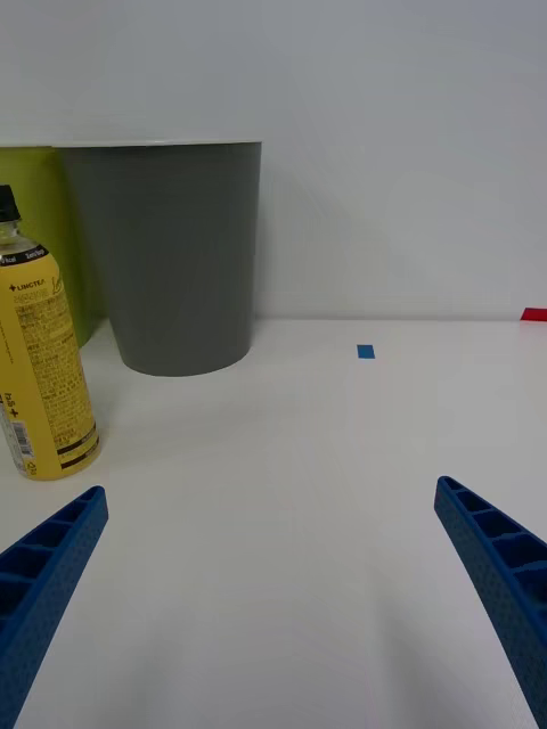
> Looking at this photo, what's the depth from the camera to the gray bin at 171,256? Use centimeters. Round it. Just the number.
42
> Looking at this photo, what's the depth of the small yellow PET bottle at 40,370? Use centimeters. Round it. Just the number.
30
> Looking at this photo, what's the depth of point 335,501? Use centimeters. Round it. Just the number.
32
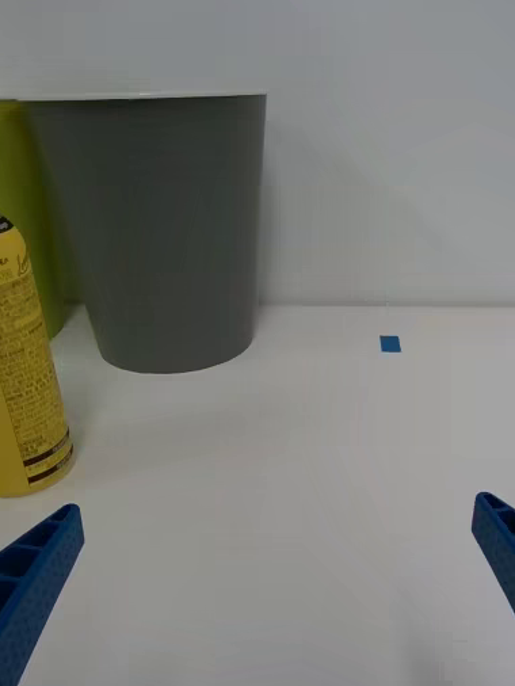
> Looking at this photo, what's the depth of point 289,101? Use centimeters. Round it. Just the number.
55
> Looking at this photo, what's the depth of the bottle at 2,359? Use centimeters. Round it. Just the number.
30
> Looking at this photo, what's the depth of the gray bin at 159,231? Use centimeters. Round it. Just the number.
43
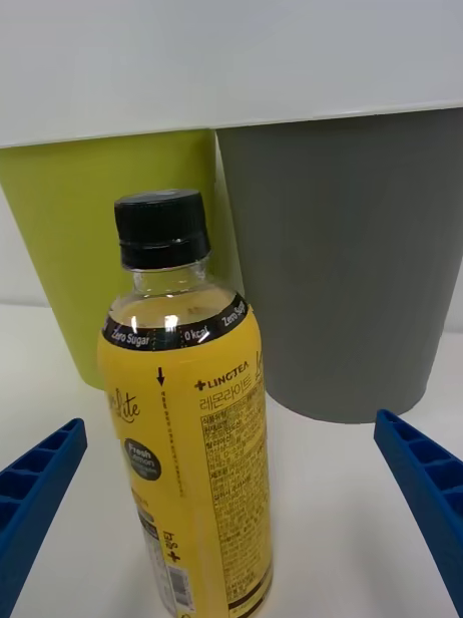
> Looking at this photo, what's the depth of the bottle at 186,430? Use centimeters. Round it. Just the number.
13
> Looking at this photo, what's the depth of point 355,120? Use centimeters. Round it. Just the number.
21
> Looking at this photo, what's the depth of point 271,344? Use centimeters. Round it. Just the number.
32
